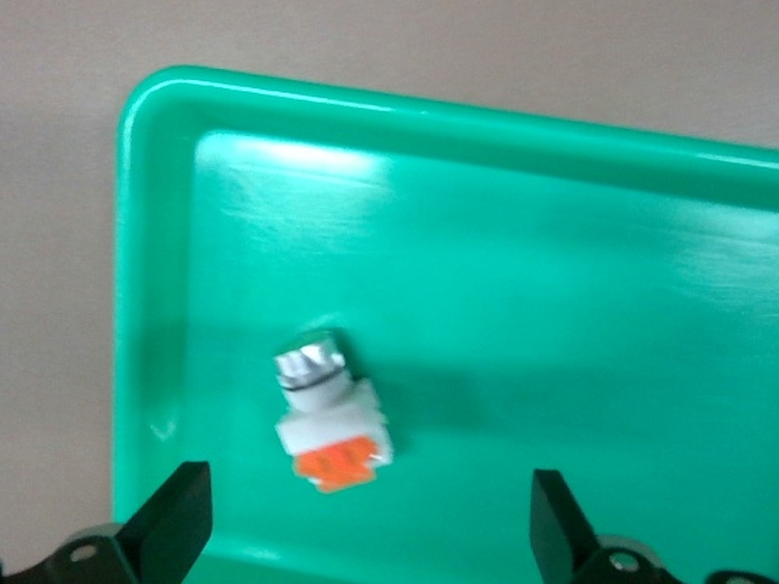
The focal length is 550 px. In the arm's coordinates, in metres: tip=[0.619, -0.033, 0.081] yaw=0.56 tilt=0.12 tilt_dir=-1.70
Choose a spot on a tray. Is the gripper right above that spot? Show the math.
Tray: at (605, 305)
Going straight down, the gripper lands at: (397, 395)
Offset right in the picture ≈ 0.091 m
Offset up in the picture ≈ 0.043 m
Picture right, in the arm's axes = (cos(yaw), sin(yaw)) = (cos(0.56), sin(0.56)) = (0.847, 0.531)
Picture up, in the arm's axes = (-sin(yaw), cos(yaw)) = (-0.531, 0.847)
Move = offset right * picture right + offset up * picture up = 0.091 * (0.847, 0.531) + 0.043 * (-0.531, 0.847) = (0.054, 0.085) m
New position = tip + move = (0.619, -0.033) + (0.054, 0.085) = (0.673, 0.052) m
Distance to move = sqrt(0.054^2 + 0.085^2) = 0.101 m
Lined up (within 0.02 m)? 0.101 >= 0.02, so no
